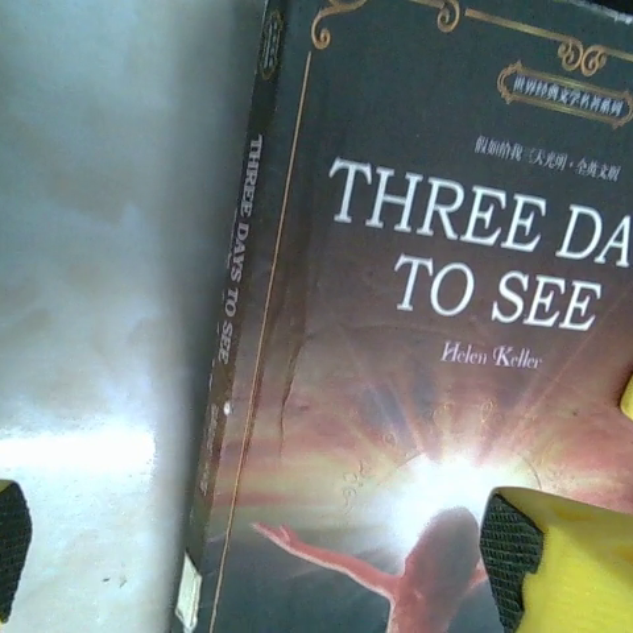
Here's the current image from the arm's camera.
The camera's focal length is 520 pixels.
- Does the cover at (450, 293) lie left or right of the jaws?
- Right.
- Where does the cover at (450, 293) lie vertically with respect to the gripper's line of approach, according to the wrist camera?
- Up: 0.020 metres.
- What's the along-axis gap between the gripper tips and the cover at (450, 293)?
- 0.053 metres.
